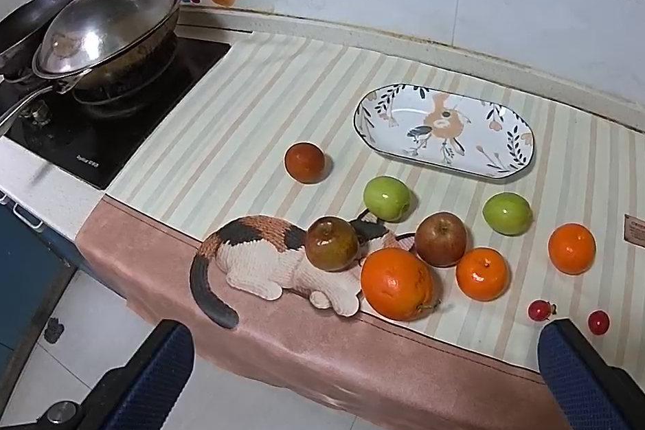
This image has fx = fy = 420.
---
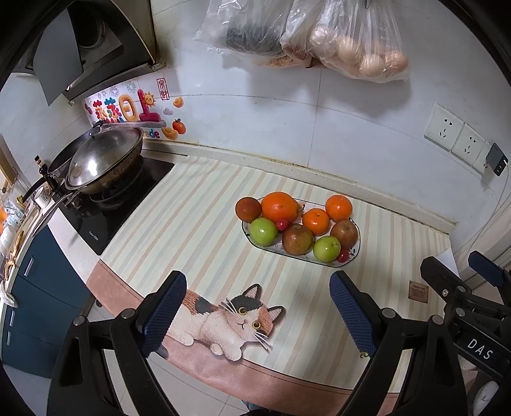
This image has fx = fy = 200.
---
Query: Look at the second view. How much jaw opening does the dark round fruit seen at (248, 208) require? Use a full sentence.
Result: The span of the dark round fruit seen at (248, 208) from edge to edge is 54 mm.
